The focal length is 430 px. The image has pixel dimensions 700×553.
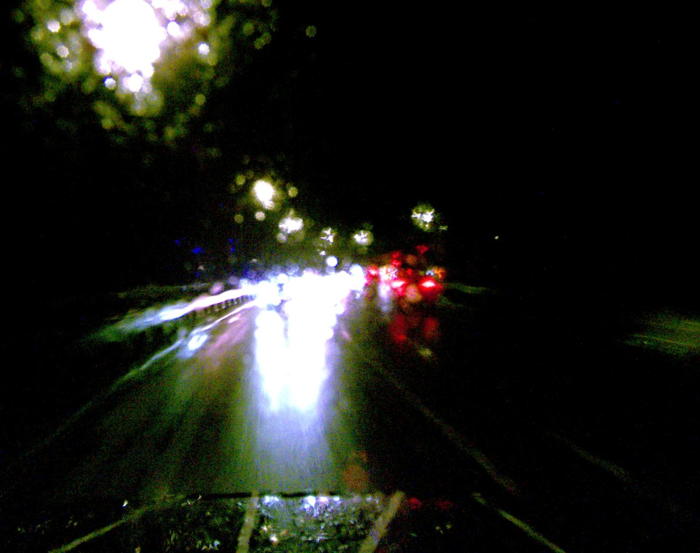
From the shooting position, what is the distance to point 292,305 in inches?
742

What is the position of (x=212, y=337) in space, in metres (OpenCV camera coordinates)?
(-3.47, 1.57, 10.50)

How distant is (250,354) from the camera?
8.44 m

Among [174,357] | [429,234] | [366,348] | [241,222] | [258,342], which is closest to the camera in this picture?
[174,357]

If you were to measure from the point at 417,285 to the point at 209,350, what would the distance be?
9.71 meters

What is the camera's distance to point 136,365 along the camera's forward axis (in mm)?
7015

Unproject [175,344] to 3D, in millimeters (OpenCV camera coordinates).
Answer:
(-3947, 1553, 9256)

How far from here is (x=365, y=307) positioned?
19109 millimetres

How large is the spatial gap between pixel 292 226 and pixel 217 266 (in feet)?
91.4

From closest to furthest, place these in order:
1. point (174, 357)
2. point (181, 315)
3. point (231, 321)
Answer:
point (174, 357)
point (181, 315)
point (231, 321)

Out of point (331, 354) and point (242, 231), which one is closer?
point (331, 354)

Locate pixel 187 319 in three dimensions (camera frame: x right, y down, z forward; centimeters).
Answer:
(-504, 135, 1274)

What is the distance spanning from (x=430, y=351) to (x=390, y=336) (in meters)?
2.14

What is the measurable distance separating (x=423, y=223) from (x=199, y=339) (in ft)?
177

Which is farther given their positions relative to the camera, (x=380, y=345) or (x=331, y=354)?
(x=380, y=345)

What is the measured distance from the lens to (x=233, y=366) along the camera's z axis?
288 inches

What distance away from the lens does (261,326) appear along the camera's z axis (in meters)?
13.2

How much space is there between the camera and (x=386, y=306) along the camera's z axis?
19505mm

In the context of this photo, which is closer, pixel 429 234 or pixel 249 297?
pixel 249 297

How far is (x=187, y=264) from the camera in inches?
1348

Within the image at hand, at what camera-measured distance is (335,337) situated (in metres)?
10.6

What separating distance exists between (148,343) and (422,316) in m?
10.5

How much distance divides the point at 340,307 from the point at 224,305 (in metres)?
5.13
